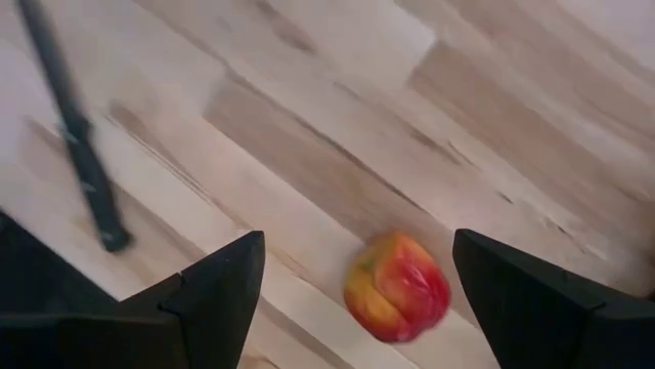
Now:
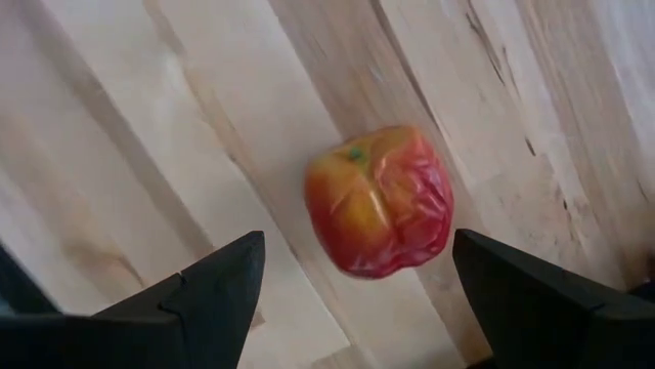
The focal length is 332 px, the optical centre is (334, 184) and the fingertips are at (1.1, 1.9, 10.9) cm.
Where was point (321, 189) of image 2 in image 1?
[351, 299]
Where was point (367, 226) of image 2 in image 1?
[383, 316]
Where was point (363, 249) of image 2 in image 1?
[388, 331]
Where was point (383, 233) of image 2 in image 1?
[394, 318]
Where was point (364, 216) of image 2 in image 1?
[379, 311]
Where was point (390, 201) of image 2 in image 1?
[390, 298]
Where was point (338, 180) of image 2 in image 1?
[357, 292]
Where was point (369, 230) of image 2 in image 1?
[385, 318]
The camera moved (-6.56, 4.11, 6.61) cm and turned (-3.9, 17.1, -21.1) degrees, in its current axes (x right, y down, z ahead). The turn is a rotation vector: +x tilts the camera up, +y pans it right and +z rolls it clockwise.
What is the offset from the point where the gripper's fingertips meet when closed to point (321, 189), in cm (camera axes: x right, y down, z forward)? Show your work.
In image 1: (351, 299)
Lens distortion: small
Without the rotation = (351, 299) rotated by (3.9, -17.1, 21.1) degrees = (213, 259)
Disparity in x = 213 - 321 = -108 px
Pixels from centre = 213 - 334 = -121 px
Depth = (focal length · move right - pixels from centre · move ahead) / disparity = (332 · (-6.56) - (-121) · 6.61) / (-108) = (-2177.92 - (-799.81)) / (-108) = -1378.11 / (-108) = 12.8 cm
Right of the camera = (x - centre x) · depth / focal length = (321 - 334) · 12.8 / 332 = -0.5 cm
Down from the camera = (y - centre y) · depth / focal length = (189 - 184) · 12.8 / 332 = 0.2 cm
From the fingertips = (right, down, depth) - fingertips = (-0.5, 0.2, 12.8) - (1.1, 1.9, 10.9) = (-1.6, -1.7, 1.9) cm
Would the fingertips close on that exact spot? no
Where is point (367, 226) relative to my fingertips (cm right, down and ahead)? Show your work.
In image 1: (383, 316)
Lens distortion: small
Without the rotation = (383, 316) rotated by (3.9, -17.1, 21.1) degrees = (239, 284)
Disparity in x = 239 - 367 = -128 px
Pixels from centre = 239 - 334 = -95 px
Depth = (focal length · move right - pixels from centre · move ahead) / disparity = (332 · (-6.56) - (-95) · 6.61) / (-128) = (-2177.92 - (-627.95)) / (-128) = -1549.97 / (-128) = 12.1 cm
Right of the camera = (x - centre x) · depth / focal length = (367 - 334) · 12.1 / 332 = 1.2 cm
Down from the camera = (y - centre y) · depth / focal length = (226 - 184) · 12.1 / 332 = 1.5 cm
From the fingertips = (right, down, depth) - fingertips = (1.2, 1.5, 12.1) - (1.1, 1.9, 10.9) = (0.1, -0.4, 1.2) cm
Would the fingertips close on that exact spot? maybe
